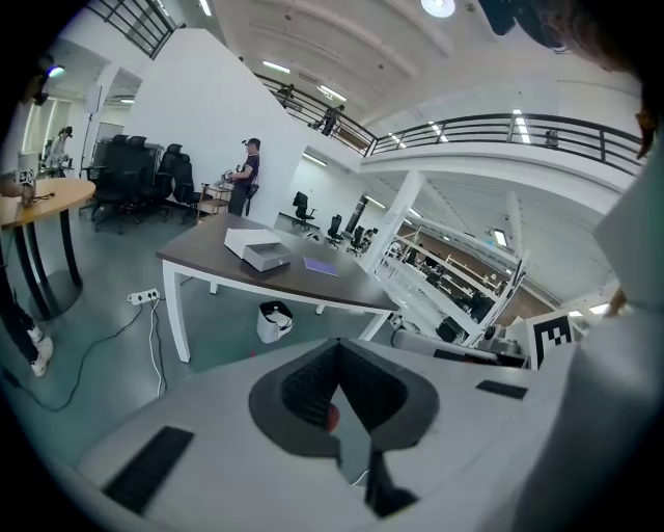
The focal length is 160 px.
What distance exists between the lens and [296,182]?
5.143m

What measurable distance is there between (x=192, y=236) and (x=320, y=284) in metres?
0.655

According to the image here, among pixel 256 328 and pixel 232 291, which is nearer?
pixel 256 328

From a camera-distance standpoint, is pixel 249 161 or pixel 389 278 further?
pixel 389 278

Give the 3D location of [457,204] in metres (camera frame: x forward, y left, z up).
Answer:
(3.241, -3.128, 1.481)

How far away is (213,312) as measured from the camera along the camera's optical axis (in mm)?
1086

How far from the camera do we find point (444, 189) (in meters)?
2.977

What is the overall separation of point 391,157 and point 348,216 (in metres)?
3.487

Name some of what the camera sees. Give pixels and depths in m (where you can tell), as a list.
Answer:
- white waste bin (274, 320): 1.067 m
- box (257, 248)

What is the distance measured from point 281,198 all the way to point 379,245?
6.898ft

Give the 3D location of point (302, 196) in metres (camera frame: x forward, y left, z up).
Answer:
(4.979, 1.061, 2.204)

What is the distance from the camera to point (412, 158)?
8.291 ft

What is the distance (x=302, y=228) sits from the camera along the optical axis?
17.307ft

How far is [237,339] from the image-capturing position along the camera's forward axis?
101.2cm

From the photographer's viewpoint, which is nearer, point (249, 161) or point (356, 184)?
point (249, 161)

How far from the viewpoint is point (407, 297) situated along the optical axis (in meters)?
2.863

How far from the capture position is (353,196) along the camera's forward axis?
6.059m

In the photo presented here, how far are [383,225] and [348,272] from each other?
2079 mm
